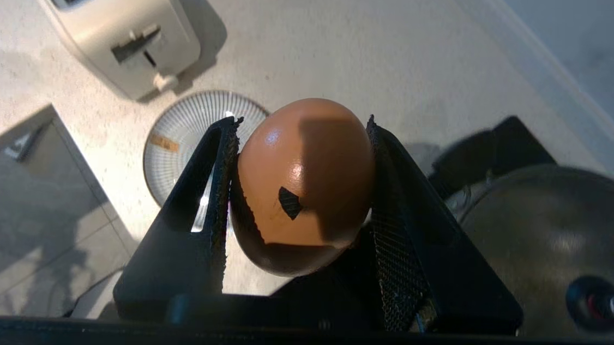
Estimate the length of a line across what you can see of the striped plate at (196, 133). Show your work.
True size ~ 16.7 cm
Endpoints: (144, 171), (247, 98)
Apparent size = sqrt((247 - 144)**2 + (171 - 98)**2) = 126 px
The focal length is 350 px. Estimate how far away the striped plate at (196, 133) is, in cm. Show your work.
Distance = focal length * true size / apparent size = 350 * 16.7 / 126 = 46.4 cm
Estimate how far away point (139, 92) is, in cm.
45.7
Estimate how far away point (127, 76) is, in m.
0.414
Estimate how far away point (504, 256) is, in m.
0.348
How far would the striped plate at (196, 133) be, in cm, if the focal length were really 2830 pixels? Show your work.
Distance = focal length * true size / apparent size = 2830 * 16.7 / 126 = 375.1 cm
